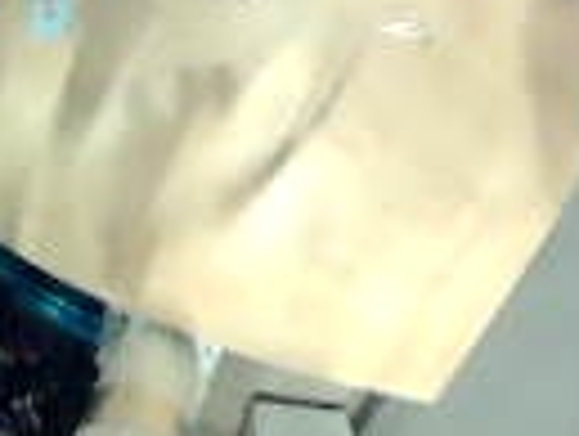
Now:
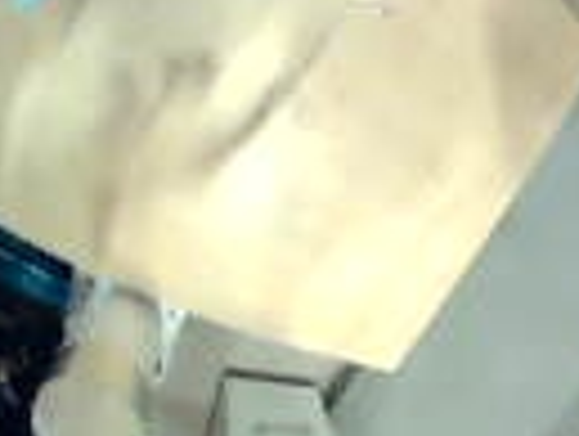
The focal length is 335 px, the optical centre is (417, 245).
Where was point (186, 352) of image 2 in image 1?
[214, 376]
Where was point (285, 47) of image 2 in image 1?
[317, 76]
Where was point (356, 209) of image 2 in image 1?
[395, 242]
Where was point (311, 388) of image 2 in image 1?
[340, 412]
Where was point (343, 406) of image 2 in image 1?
[372, 431]
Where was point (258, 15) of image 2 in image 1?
[291, 47]
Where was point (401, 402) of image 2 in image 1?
[433, 426]
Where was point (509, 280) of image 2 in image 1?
[541, 303]
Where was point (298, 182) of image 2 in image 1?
[336, 216]
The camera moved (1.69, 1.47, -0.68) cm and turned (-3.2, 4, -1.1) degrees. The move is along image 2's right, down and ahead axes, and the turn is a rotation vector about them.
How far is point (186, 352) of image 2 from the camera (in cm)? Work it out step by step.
Match in image 1: (214, 376)
Lens distortion: too large to triangulate
Estimated depth ≈ 103.9 cm
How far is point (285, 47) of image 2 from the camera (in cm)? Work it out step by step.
Match in image 1: (317, 76)
Lens distortion: too large to triangulate
Estimated depth ≈ 25.0 cm
